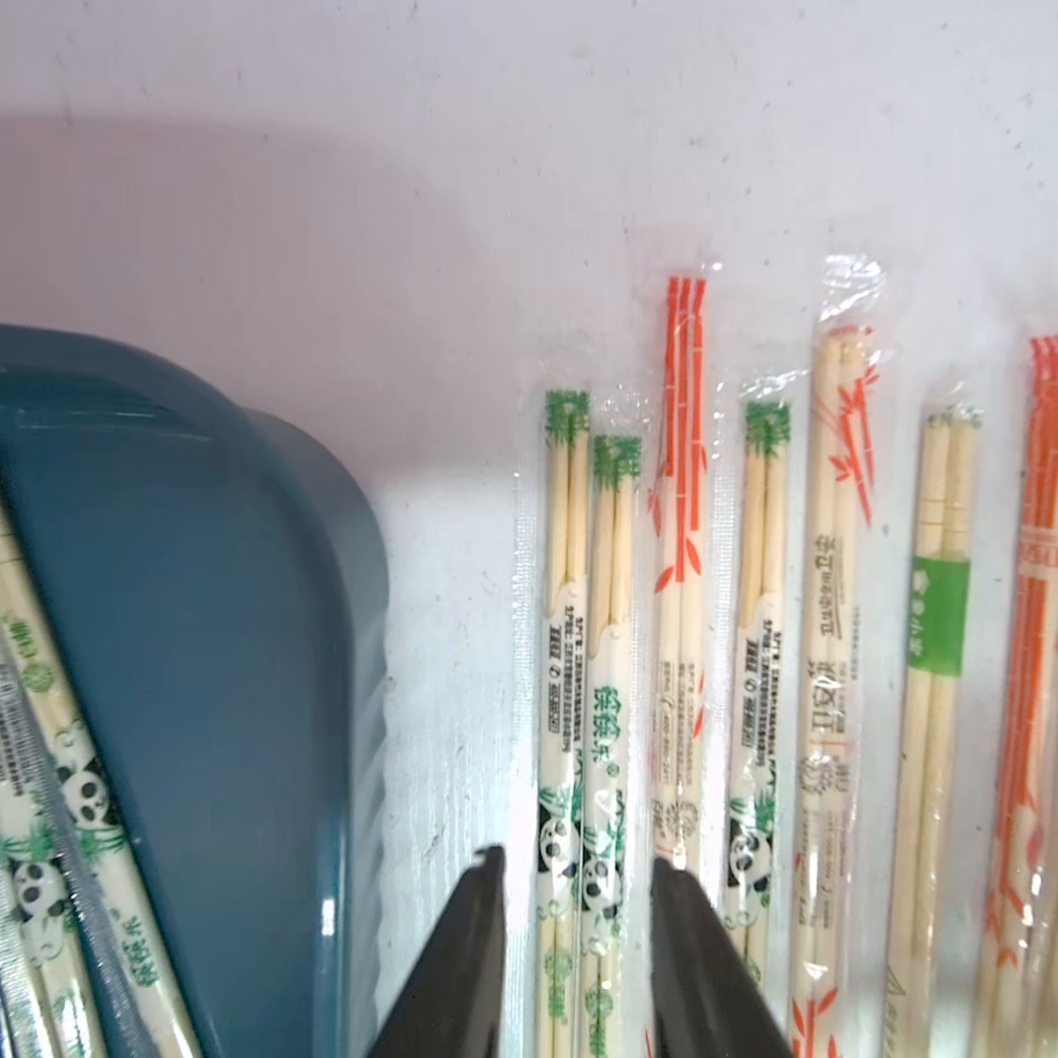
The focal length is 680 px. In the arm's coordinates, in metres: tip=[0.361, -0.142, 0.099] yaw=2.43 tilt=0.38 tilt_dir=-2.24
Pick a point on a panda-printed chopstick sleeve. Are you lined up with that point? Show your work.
Panda-printed chopstick sleeve: at (610, 726)
Going straight down, the gripper lands at: (574, 704)
Gap right in the image ~ 0.009 m
Gap up in the image ~ -0.006 m
Image right, in the arm's axes = (cos(yaw), sin(yaw)) = (cos(2.43), sin(2.43)) = (-0.757, 0.653)
Image up, in the arm's axes = (-sin(yaw), cos(yaw)) = (-0.653, -0.757)
Move = gap right * image right + gap up * image up = 0.009 * (-0.757, 0.653) + (-0.006) * (-0.653, -0.757) = (-0.003, 0.010) m
Target = tip + move = (0.361, -0.142) + (-0.003, 0.010) = (0.358, -0.132) m
Length of the move = sqrt((-0.003)**2 + 0.010**2) = 0.010 m
Lined up (within 0.02 m)? 0.010 < 0.02, so yes
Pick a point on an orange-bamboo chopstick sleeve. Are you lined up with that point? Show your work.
Orange-bamboo chopstick sleeve: at (828, 704)
Going straight down, the gripper lands at: (574, 704)
Gap right in the image ~ 0.064 m
Gap up in the image ~ 0.001 m
Image right, in the arm's axes = (cos(yaw), sin(yaw)) = (cos(2.43), sin(2.43)) = (-0.757, 0.653)
Image up, in the arm's axes = (-sin(yaw), cos(yaw)) = (-0.653, -0.757)
Move = gap right * image right + gap up * image up = 0.064 * (-0.757, 0.653) + 0.001 * (-0.653, -0.757) = (-0.049, 0.041) m
Target = tip + move = (0.361, -0.142) + (-0.049, 0.041) = (0.312, -0.101) m
Length of the move = sqrt((-0.049)**2 + 0.041**2) = 0.064 m
Lined up (within 0.02 m)? 0.064 >= 0.02, so no
